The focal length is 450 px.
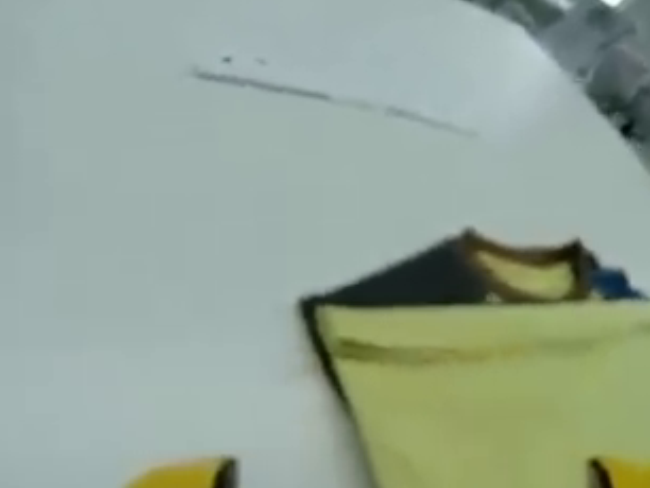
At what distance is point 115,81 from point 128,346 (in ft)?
0.76

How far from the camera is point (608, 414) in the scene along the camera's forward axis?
10.10 inches

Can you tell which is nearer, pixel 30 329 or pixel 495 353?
pixel 30 329

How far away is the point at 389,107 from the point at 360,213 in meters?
0.17

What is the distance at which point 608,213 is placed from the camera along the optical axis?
0.47 m

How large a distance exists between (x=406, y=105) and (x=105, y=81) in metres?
0.29

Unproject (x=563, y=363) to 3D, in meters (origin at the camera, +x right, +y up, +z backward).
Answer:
(0.163, -0.083, -0.273)

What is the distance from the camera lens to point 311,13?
53.5 centimetres

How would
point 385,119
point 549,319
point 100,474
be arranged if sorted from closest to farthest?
point 100,474
point 549,319
point 385,119

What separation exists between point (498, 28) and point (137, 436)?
1.01 metres

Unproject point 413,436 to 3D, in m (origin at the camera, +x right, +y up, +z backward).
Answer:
(0.041, -0.095, -0.207)

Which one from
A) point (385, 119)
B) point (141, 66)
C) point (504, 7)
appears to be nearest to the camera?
point (141, 66)

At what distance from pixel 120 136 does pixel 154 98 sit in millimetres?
54

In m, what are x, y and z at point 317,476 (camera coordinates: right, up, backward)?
(-0.007, -0.104, -0.186)

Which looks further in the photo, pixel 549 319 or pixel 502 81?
pixel 502 81

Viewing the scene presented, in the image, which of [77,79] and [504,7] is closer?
[77,79]

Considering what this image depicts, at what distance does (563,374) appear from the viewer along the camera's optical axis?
0.27 m

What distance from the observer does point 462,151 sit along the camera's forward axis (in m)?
0.42

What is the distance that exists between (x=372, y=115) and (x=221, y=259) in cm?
22.6

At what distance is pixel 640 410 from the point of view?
0.27m

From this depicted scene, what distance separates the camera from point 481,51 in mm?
682

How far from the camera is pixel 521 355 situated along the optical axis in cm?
26.4

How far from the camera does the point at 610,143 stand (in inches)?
25.98
